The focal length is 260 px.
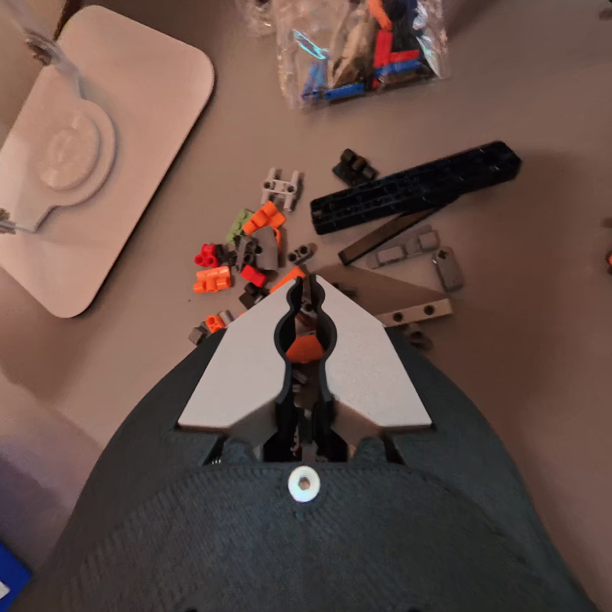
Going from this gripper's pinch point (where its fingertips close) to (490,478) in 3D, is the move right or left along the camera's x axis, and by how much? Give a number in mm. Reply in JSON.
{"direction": "right", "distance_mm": 38}

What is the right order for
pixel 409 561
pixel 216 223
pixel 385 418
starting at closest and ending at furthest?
pixel 409 561 < pixel 385 418 < pixel 216 223

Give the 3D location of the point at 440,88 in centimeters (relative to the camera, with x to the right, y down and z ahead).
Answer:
(7.8, -12.6, 14.8)

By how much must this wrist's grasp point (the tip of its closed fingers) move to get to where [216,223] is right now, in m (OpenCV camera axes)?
(-0.062, -0.041, 0.026)

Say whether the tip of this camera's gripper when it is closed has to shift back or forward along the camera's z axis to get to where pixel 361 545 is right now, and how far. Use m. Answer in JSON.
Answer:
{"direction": "back", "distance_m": 0.110}

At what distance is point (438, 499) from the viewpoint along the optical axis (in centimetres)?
4.7

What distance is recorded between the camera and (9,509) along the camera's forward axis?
0.20 m

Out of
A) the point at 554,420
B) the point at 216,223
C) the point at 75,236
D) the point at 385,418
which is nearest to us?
the point at 385,418

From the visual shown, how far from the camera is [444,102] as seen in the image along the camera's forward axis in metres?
0.15

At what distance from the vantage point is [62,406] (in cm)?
19.9

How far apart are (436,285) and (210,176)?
16.6 cm

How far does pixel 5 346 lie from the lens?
0.713 feet

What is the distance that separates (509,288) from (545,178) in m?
0.06

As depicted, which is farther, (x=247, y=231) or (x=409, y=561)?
(x=247, y=231)

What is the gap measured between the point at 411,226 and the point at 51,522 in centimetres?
33.1

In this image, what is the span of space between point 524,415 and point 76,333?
0.30m

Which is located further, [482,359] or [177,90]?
[177,90]

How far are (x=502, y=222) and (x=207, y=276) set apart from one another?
0.576 feet

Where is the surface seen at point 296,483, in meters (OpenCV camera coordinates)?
(-0.002, 0.035, 0.051)

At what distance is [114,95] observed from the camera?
7.96 inches

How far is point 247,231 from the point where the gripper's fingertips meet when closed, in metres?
0.05

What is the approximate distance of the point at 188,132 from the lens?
0.18 meters

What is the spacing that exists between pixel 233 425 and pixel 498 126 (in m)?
0.19

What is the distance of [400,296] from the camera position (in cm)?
14.6

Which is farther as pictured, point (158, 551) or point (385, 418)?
point (385, 418)

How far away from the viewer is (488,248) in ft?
0.45

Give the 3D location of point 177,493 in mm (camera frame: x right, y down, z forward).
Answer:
(-24, 35, 48)
